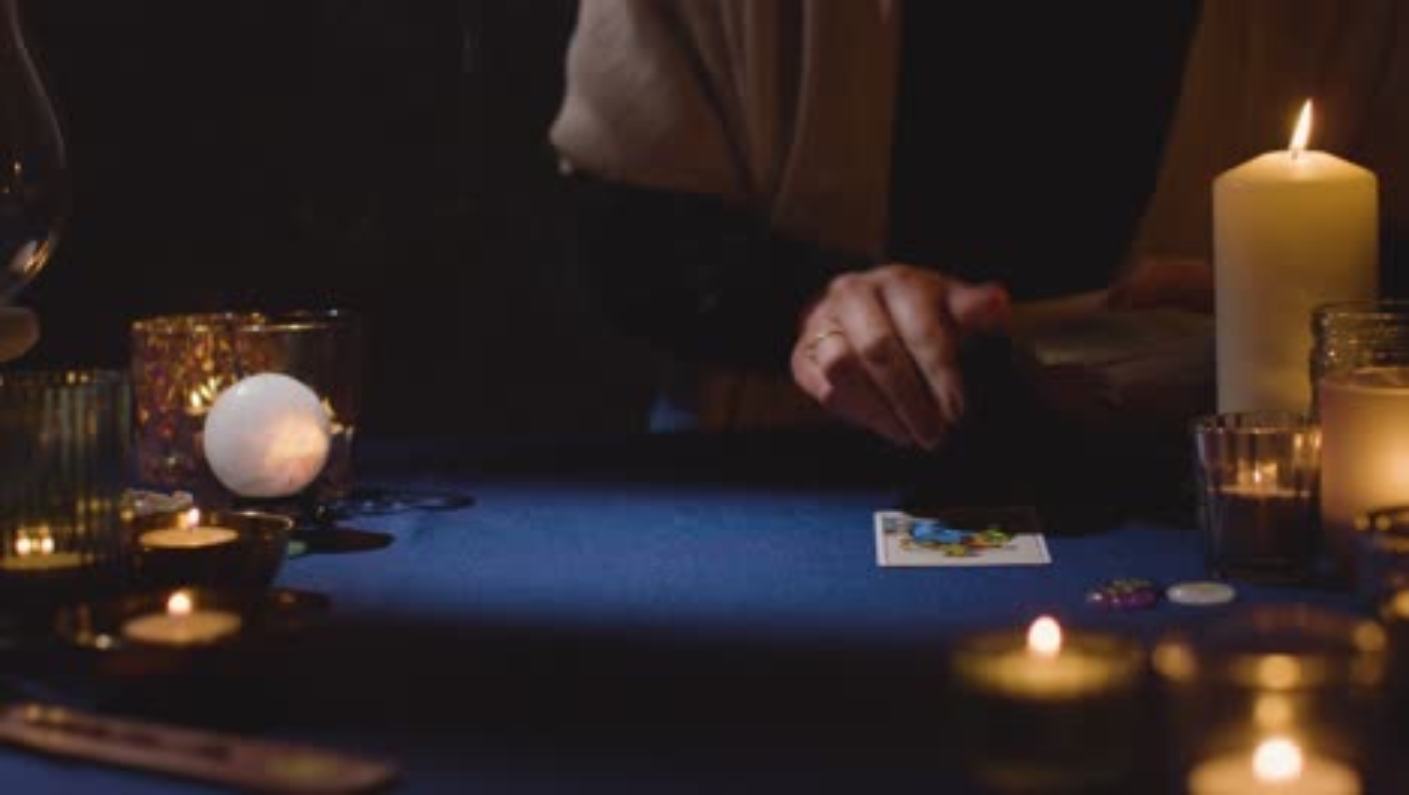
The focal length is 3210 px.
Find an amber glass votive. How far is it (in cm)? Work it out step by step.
Pixel: (1256, 495)
Edges: (1250, 414), (1269, 582)
Apparent size = √((1269 - 1250)² + (582 - 414)²) = 169 px
Physical size ≈ 6.8 cm
Distance from the camera = focal length × physical size / apparent size = 3210 × 6.8 / 169 = 129.2 cm
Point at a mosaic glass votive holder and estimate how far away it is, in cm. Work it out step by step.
Pixel: (227, 362)
Edges: (136, 408), (362, 362)
Apparent size = √((362 - 136)² + (408 - 362)²) = 231 px
Physical size ≈ 10.5 cm
Distance from the camera = focal length × physical size / apparent size = 3210 × 10.5 / 231 = 145.9 cm
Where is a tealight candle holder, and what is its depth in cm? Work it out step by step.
Pixel: (185, 636)
Edges: (58, 648), (326, 609)
Apparent size = √((326 - 58)² + (648 - 609)²) = 271 px
Physical size ≈ 9.5 cm
Distance from the camera = focal length × physical size / apparent size = 3210 × 9.5 / 271 = 112.5 cm
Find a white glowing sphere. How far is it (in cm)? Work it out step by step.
Pixel: (266, 435)
Edges: (209, 462), (326, 411)
Apparent size = √((326 - 209)² + (462 - 411)²) = 128 px
Physical size ≈ 5.7 cm
Distance from the camera = focal length × physical size / apparent size = 3210 × 5.7 / 128 = 142.9 cm
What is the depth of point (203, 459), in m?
1.456
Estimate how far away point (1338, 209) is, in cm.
136.1
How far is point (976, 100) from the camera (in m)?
1.848
